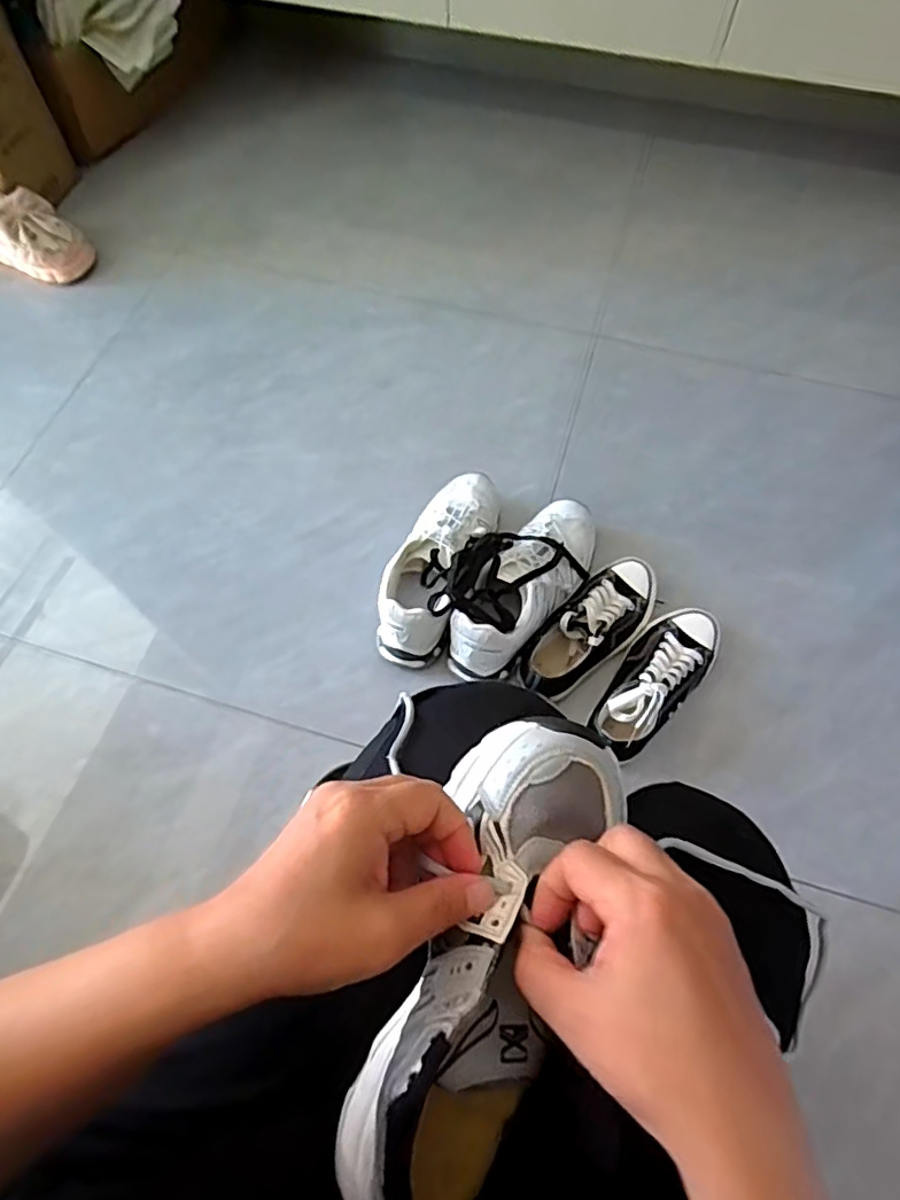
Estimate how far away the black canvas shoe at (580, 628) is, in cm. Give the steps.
Edge pixels: (649, 565), (537, 693)
True span across the line of sight ≈ 21.5 cm
Apparent span = √((649 − 537)² + (693 − 565)²) = 170 px
Focal length ≈ 660 px
Distance = focal length × true span / apparent span = 660 × 21.5 / 170 = 83.5 cm
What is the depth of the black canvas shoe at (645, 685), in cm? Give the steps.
Edge pixels: (710, 614), (602, 739)
True span across the line of sight ≈ 20.2 cm
Apparent span = √((710 − 602)² + (739 − 614)²) = 165 px
Distance = focal length × true span / apparent span = 660 × 20.2 / 165 = 80.8 cm
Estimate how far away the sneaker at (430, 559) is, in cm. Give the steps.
Edge pixels: (478, 473), (390, 662)
True span across the line of sight ≈ 27.0 cm
Apparent span = √((478 − 390)² + (662 − 473)²) = 208 px
Distance = focal length × true span / apparent span = 660 × 27.0 / 208 = 85.7 cm
